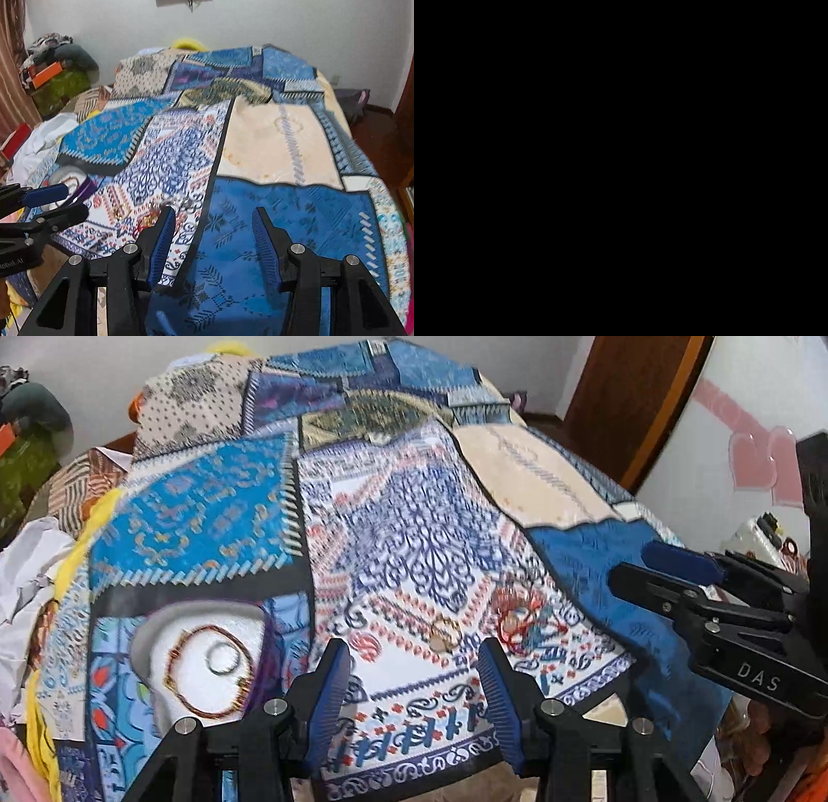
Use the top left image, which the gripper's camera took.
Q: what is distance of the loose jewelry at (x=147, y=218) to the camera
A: roughly 18.5 cm
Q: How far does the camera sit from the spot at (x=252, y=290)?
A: roughly 11.6 cm
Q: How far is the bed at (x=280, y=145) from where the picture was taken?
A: roughly 26.7 cm
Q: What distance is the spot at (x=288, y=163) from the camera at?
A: roughly 23.4 cm
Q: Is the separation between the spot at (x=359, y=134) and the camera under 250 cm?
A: yes
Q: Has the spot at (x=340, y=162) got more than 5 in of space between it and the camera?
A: yes
